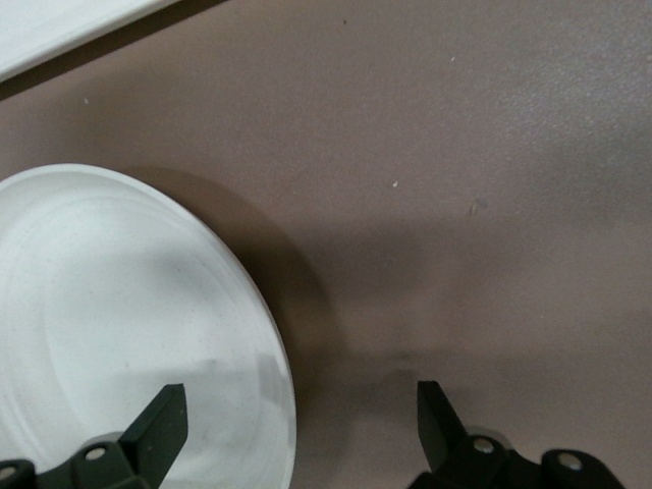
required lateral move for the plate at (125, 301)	left
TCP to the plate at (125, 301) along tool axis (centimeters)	2.9
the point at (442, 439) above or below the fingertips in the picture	below
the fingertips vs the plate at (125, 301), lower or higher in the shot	lower
